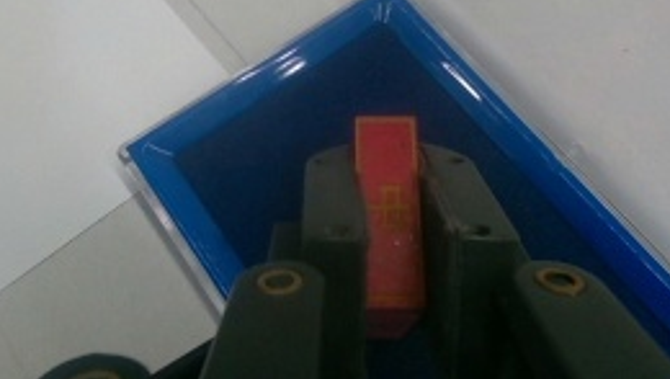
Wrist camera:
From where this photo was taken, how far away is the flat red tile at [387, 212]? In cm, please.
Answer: 9.4 cm
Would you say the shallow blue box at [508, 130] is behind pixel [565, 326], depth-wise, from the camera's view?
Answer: yes
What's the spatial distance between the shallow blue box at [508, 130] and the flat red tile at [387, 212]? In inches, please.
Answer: 2.2 in
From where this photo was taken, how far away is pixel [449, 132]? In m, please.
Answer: 0.139 m
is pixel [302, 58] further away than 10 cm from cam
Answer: yes
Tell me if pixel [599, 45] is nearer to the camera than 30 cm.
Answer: yes
